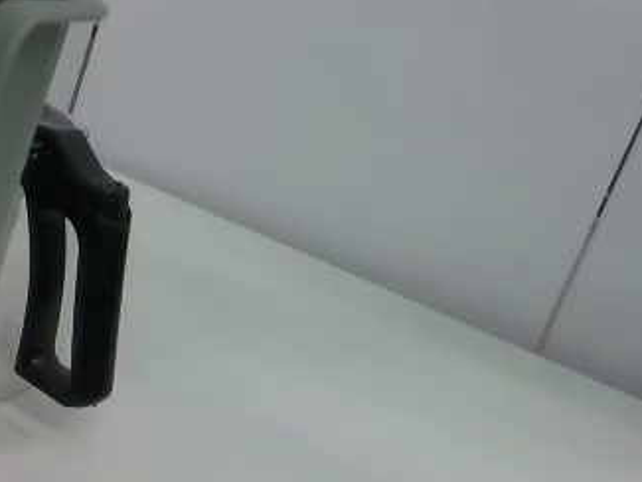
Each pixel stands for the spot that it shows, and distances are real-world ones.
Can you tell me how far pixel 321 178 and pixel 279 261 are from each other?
3.30 inches

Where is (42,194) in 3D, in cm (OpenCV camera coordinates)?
(-10.9, -1.8, 46.6)

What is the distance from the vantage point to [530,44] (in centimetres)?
84.0

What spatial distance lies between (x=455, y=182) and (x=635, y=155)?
0.123m

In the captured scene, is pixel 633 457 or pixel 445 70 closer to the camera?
pixel 633 457

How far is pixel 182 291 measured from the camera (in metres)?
0.715

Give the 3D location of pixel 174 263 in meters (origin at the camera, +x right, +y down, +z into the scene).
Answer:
(-0.092, 0.014, 0.756)

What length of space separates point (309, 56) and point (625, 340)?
0.993ft

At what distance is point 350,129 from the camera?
87.7cm

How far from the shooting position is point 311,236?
0.901 meters

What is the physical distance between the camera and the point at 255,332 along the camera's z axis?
0.690 m

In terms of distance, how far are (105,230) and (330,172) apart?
0.442 metres

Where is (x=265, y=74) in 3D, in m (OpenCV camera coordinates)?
(-0.041, -0.122, 0.881)

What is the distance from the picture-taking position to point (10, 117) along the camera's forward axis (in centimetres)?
27.2

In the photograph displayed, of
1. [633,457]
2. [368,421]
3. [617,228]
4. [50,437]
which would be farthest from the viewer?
[617,228]

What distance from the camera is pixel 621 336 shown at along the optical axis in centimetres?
86.4

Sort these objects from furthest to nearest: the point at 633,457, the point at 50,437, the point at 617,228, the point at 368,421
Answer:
the point at 617,228 → the point at 633,457 → the point at 368,421 → the point at 50,437

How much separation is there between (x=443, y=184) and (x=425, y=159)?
23 mm

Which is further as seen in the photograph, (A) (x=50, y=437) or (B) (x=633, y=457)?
(B) (x=633, y=457)

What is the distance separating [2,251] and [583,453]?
36.5 centimetres

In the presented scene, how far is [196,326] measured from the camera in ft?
2.191

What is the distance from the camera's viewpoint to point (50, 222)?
47.2 centimetres

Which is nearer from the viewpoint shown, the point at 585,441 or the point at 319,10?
the point at 585,441
